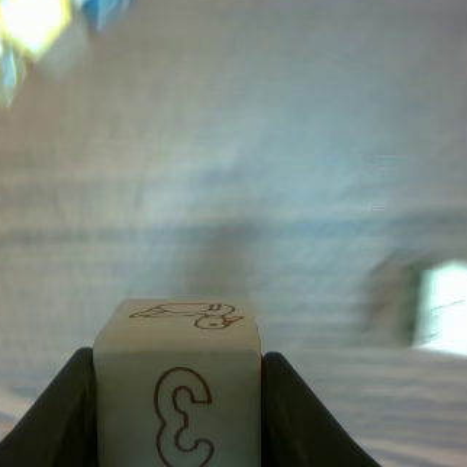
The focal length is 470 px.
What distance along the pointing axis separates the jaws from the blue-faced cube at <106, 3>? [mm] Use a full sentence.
To be level with the blue-faced cube at <106, 3>, the gripper must still advance 188 mm.

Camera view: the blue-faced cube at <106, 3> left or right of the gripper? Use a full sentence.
The lateral correction needed for the blue-faced cube at <106, 3> is to the left.

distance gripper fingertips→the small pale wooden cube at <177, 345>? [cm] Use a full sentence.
The Euclidean distance from the gripper fingertips to the small pale wooden cube at <177, 345> is 1.8 cm.

